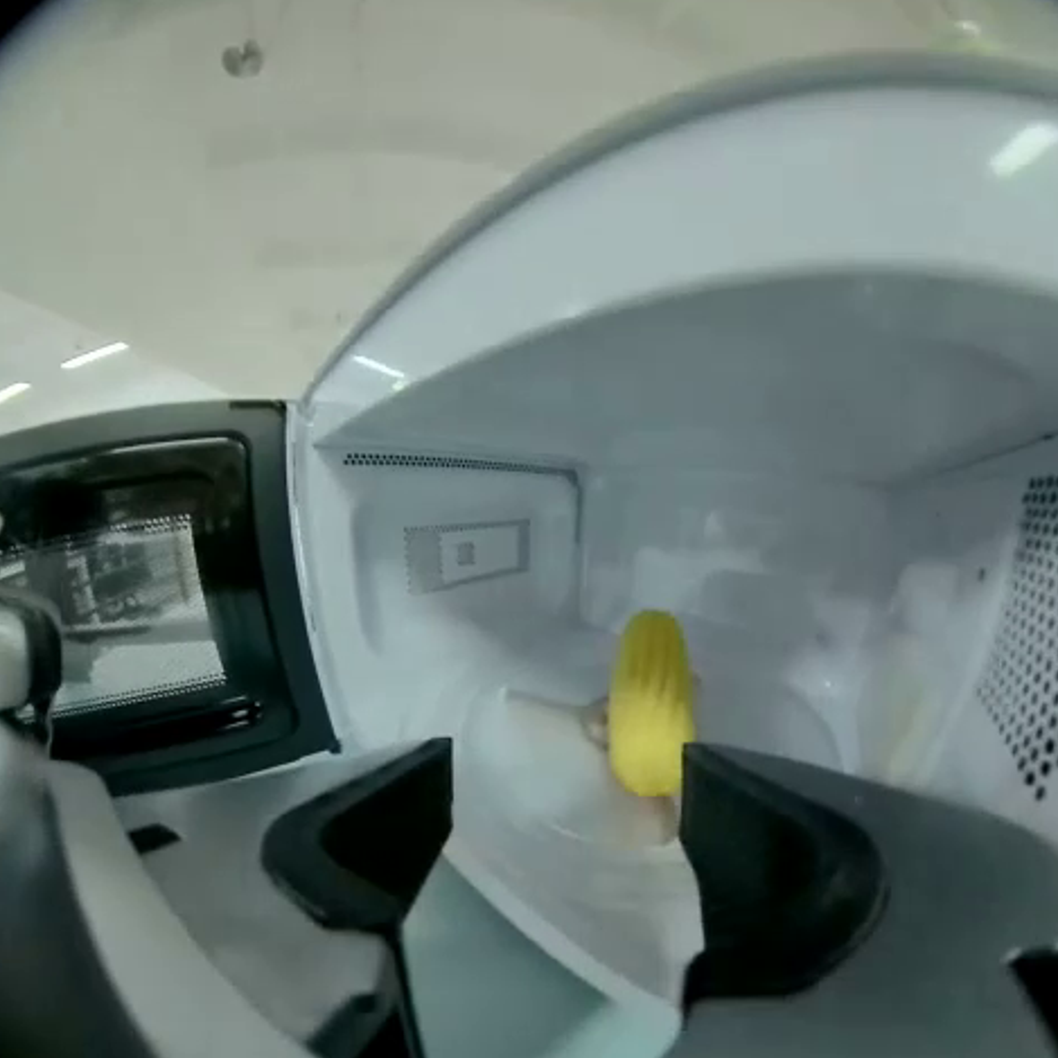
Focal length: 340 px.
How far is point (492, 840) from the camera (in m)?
0.129
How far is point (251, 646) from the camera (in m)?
0.167
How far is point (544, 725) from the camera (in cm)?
20.2
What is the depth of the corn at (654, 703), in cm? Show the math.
Real size ≈ 4.5 cm
Edges: (607, 703), (693, 703)
Apparent size = 693 − 607 = 86 px
Depth = focal length × real size ÷ apparent size = 340 × 4.5 ÷ 86 = 17.8 cm
